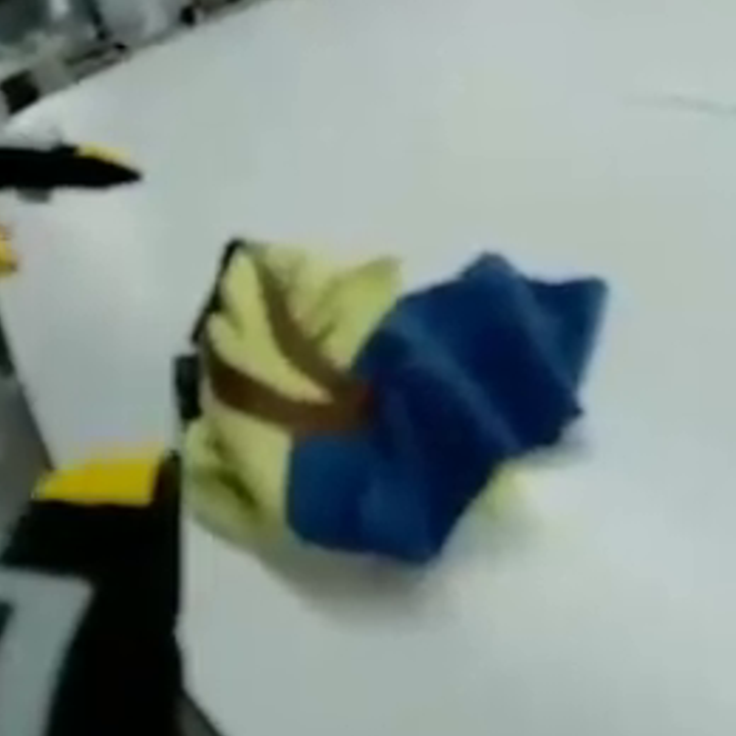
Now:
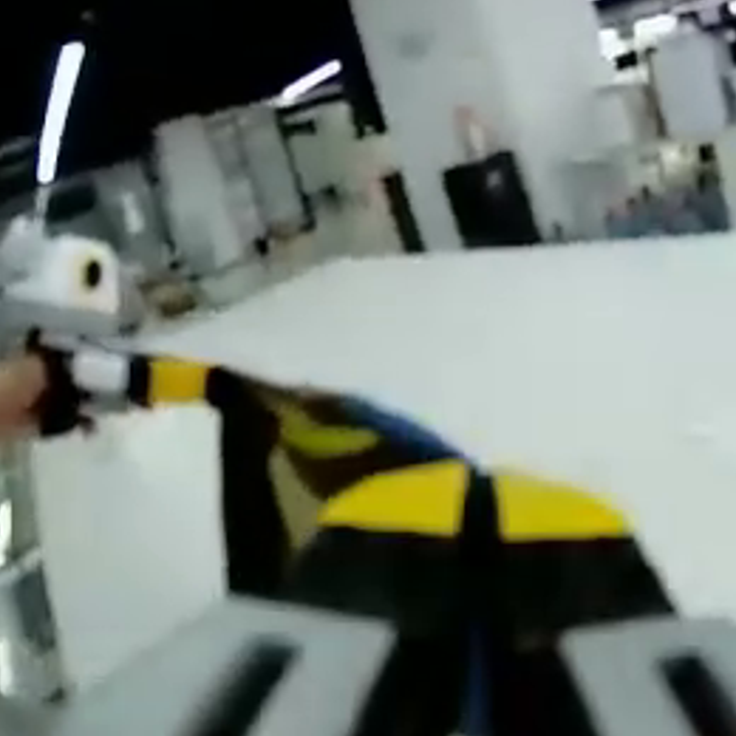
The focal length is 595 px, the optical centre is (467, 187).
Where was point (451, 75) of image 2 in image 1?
out of view
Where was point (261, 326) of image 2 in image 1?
[200, 48]
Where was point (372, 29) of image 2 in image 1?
out of view
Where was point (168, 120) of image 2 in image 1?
out of view
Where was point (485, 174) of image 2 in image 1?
out of view
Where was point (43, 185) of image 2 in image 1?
out of view
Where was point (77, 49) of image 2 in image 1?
out of view
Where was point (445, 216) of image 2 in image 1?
out of view
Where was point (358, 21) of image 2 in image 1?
out of view
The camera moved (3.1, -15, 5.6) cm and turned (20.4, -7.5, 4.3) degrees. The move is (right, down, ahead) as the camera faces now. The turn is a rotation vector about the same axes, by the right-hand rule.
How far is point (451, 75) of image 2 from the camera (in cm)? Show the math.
Same point in image 1: out of view, so can't triangulate
Depth ≈ 313.6 cm
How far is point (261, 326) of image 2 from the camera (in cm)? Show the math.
Same point in image 1: (200, 48)
Lens distortion: too large to triangulate
Depth ≈ 141.9 cm
